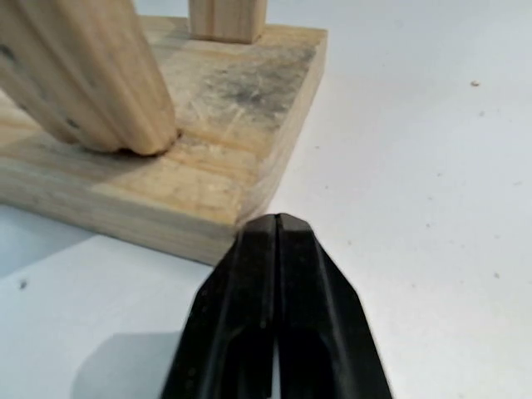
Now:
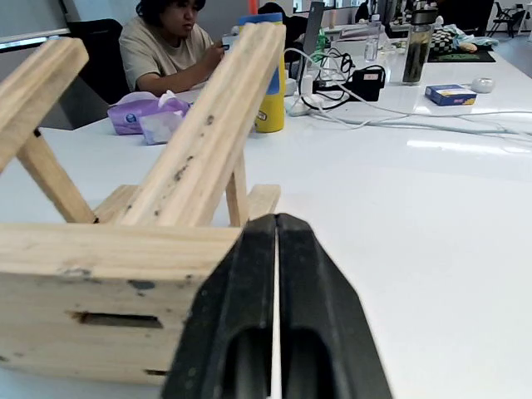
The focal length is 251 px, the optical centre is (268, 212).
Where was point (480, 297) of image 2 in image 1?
out of view
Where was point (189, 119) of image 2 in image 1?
out of view
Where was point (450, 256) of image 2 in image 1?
out of view
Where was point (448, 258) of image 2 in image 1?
out of view
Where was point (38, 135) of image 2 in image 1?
out of view
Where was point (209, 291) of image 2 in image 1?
on the gripper
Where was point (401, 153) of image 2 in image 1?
out of view
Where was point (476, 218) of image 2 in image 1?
out of view
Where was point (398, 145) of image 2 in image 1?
out of view
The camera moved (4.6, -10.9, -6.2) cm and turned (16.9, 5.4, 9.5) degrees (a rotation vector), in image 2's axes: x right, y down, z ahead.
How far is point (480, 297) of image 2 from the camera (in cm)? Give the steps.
In image 1: out of view, so can't triangulate
Depth ≈ 19.8 cm
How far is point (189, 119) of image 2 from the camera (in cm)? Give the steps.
In image 1: out of view, so can't triangulate
Depth ≈ 17.0 cm
